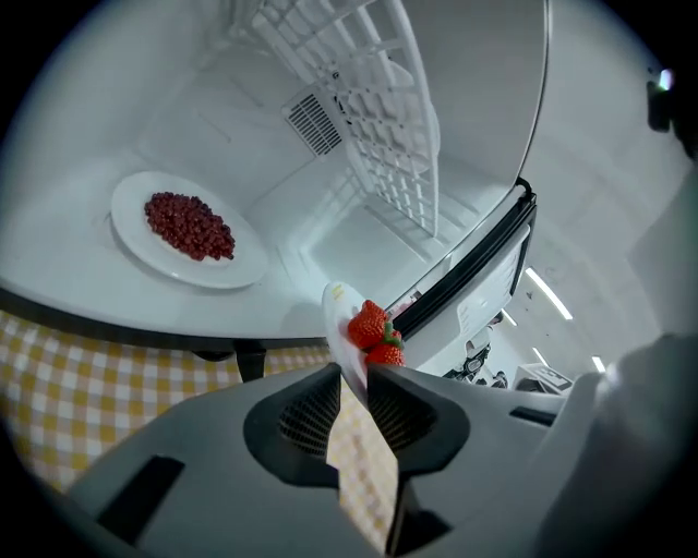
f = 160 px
measured depth of the surface at column 371, row 326 (centimeters): 13.7
measured depth of the surface at column 489, row 221 (centimeters): 22.8
measured depth of the surface at column 346, row 431 (centimeters): 16.7
measured depth of the surface at column 209, row 227 (centimeters): 12.1
measured depth of the surface at column 311, row 245 (centimeters): 34.6
measured depth of the surface at column 339, row 173 (centimeters): 26.8
